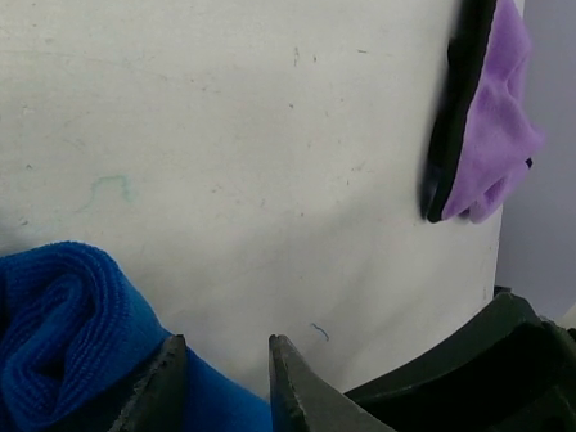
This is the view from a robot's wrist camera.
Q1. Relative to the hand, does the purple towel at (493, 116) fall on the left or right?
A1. The answer is right.

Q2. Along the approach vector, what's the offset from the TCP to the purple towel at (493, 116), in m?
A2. About 0.230m, forward only.

